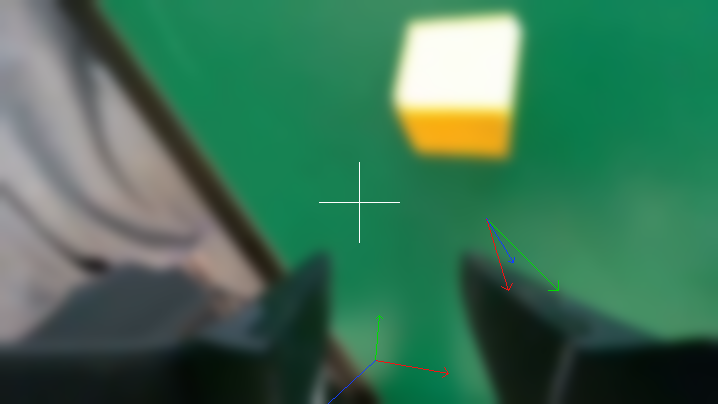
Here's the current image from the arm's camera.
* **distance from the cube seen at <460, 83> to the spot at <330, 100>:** 5.7 cm.
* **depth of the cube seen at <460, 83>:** 10.8 cm.
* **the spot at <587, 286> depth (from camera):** 13.9 cm.
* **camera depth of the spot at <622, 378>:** 4.8 cm.
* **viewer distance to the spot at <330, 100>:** 14.6 cm.
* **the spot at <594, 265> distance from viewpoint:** 13.4 cm.
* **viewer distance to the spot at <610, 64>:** 10.4 cm.
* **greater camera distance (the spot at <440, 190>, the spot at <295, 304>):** The spot at <440, 190>.
